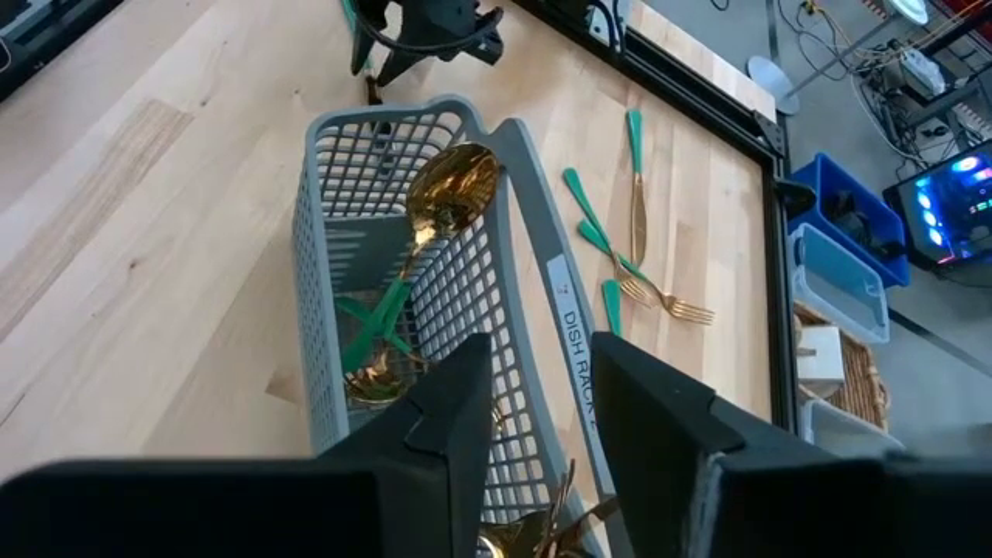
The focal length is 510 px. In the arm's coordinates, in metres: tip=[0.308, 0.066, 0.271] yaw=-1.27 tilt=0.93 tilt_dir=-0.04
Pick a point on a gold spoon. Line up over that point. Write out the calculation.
Gold spoon: pixel (450, 196)
Where the gripper would land: (338, 487)
Gap right in the picture: about 0.011 m
Gap up in the picture: about 0.121 m
Picture right, in the arm's axes = (cos(yaw), sin(yaw)) = (cos(-1.27), sin(-1.27)) = (0.296, -0.955)
Picture up, in the arm's axes = (-sin(yaw), cos(yaw)) = (0.955, 0.296)
Move = gap right * picture right + gap up * picture up = 0.011 * (0.296, -0.955) + 0.121 * (0.955, 0.296) = (0.119, 0.025) m
Goal = tip + move = (0.308, 0.066) + (0.119, 0.025) = (0.427, 0.091) m
Length of the move = sqrt(0.119^2 + 0.025^2) = 0.122 m
Lined up already (within 0.02 m)? 0.122 >= 0.02, so no
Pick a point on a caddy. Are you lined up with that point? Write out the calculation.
Caddy: pixel (450, 295)
Where the gripper would land: (338, 487)
Gap right in the picture: about 0.041 m
Gap up in the picture: about 0.110 m
Picture right, in the arm's axes = (cos(yaw), sin(yaw)) = (cos(-1.27), sin(-1.27)) = (0.296, -0.955)
Picture up, in the arm's axes = (-sin(yaw), cos(yaw)) = (0.955, 0.296)
Move = gap right * picture right + gap up * picture up = 0.041 * (0.296, -0.955) + 0.110 * (0.955, 0.296) = (0.117, -0.007) m
Goal = tip + move = (0.308, 0.066) + (0.117, -0.007) = (0.425, 0.059) m
Length of the move = sqrt(0.117^2 + (-0.007)^2) = 0.117 m
Lined up (within 0.02 m)? 0.117 >= 0.02, so no
